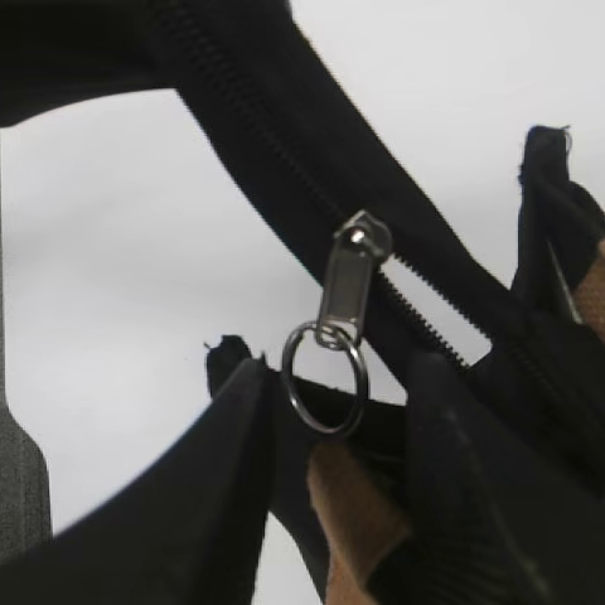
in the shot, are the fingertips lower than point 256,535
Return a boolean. False
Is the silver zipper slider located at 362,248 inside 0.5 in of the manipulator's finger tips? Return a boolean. False
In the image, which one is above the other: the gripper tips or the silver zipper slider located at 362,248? The silver zipper slider located at 362,248
